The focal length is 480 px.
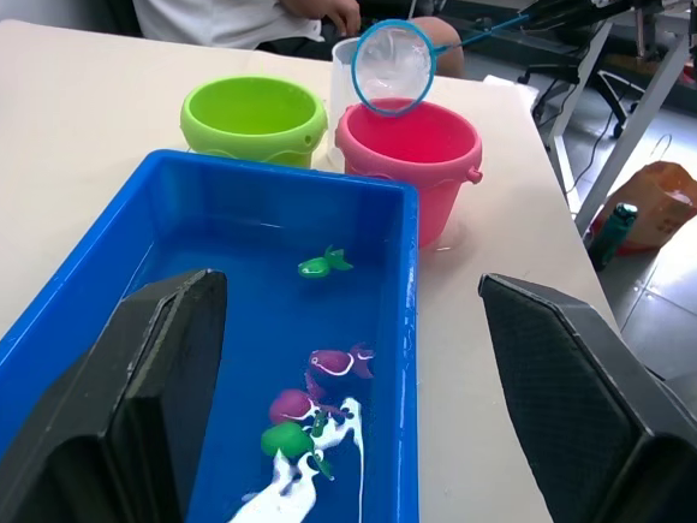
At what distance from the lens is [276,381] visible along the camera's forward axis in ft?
0.886

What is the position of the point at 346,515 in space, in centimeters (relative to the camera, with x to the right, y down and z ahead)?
(-0.1, 12.1, 22.3)

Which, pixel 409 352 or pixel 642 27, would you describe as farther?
pixel 642 27

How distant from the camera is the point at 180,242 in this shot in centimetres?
35.2

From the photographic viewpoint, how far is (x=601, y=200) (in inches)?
55.17

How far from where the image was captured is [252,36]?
110.9cm

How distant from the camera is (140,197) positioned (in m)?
0.304

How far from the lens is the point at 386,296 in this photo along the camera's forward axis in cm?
30.0

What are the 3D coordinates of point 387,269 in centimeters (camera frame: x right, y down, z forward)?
(2.6, 0.6, 32.1)

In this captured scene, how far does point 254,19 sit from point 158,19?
235mm

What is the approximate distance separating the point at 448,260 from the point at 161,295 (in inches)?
13.22

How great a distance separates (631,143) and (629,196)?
0.195 meters

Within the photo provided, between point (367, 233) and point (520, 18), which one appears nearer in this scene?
point (367, 233)

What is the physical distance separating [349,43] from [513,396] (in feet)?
1.313

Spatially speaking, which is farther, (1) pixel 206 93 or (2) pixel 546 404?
(1) pixel 206 93

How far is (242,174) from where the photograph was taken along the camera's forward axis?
32.8 cm

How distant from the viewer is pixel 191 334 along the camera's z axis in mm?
71
